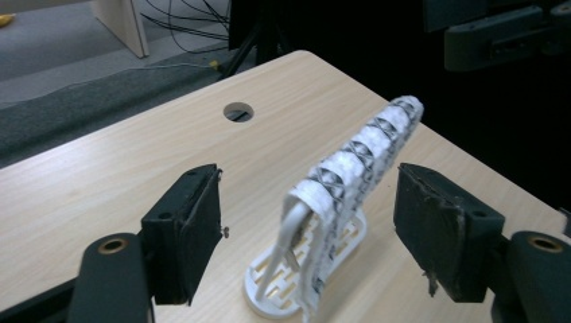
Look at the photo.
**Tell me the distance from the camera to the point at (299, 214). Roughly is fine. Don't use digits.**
fifteen centimetres

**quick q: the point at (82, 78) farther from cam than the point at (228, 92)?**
yes

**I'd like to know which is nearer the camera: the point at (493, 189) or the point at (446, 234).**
the point at (446, 234)

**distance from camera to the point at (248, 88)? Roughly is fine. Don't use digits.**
fifty-two centimetres

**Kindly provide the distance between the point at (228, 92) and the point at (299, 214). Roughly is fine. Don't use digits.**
forty centimetres

